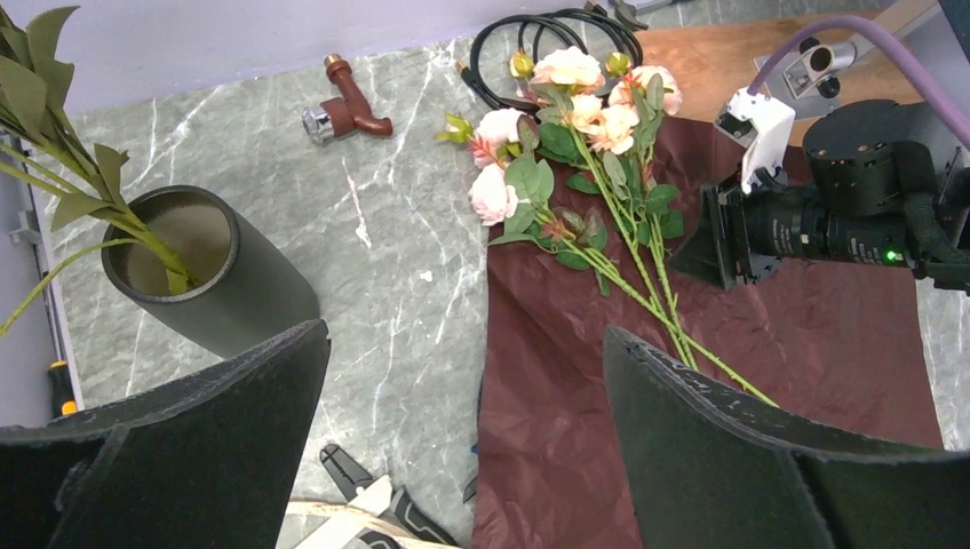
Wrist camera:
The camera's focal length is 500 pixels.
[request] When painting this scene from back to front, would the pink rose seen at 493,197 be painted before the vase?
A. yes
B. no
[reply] A.
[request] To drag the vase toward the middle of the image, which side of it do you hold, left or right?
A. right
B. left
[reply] A.
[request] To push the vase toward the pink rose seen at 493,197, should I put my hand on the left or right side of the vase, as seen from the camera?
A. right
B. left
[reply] B.
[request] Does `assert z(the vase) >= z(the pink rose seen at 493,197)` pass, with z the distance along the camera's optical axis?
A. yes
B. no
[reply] B.
